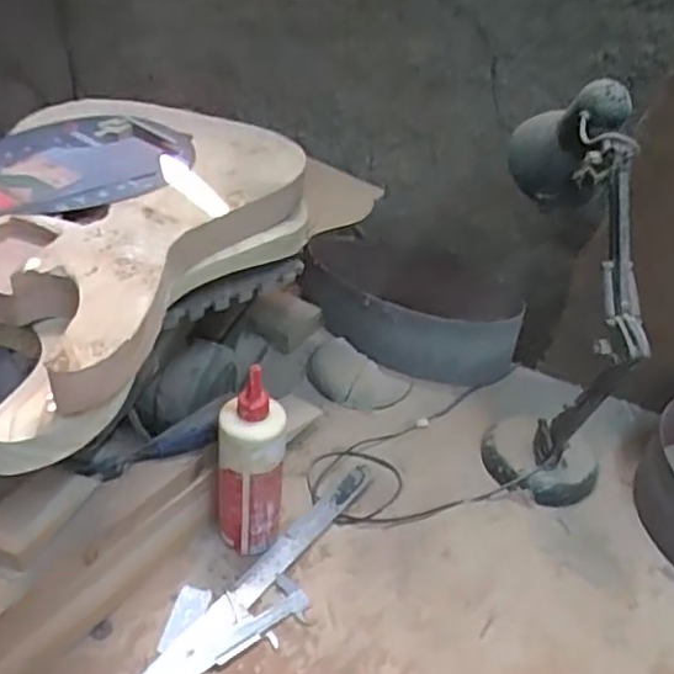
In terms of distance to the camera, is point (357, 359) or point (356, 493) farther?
point (357, 359)

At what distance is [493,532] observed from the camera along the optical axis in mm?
826

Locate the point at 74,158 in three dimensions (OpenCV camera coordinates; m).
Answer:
(-0.248, -0.169, 0.672)

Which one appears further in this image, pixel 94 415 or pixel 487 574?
pixel 487 574

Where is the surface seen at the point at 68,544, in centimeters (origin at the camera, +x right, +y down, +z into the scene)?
(-24.1, 18.6, 63.8)

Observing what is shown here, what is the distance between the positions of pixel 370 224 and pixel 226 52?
1.121 feet

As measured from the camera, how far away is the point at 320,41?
1041 millimetres

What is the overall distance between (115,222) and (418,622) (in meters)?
0.489

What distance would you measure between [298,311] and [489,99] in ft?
1.377

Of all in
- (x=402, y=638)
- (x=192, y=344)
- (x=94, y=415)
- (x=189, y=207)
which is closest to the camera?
(x=94, y=415)

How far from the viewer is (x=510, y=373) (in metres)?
1.060

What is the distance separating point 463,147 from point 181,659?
0.790m

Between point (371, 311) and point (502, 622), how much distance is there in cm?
45.0

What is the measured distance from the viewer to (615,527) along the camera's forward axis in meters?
0.844

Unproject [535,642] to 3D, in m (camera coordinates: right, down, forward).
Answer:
(0.201, 0.310, 0.720)

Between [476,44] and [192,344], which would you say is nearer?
[192,344]

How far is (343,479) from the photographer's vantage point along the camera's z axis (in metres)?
0.866

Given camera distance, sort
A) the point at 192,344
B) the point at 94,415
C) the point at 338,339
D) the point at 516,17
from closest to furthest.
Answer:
1. the point at 94,415
2. the point at 192,344
3. the point at 516,17
4. the point at 338,339

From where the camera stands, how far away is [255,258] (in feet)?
2.284

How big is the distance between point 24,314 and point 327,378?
52.5 cm

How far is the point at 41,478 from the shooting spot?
69.3 centimetres

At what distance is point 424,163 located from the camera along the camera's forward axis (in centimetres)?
110.0

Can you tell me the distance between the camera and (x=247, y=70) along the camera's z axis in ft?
3.550
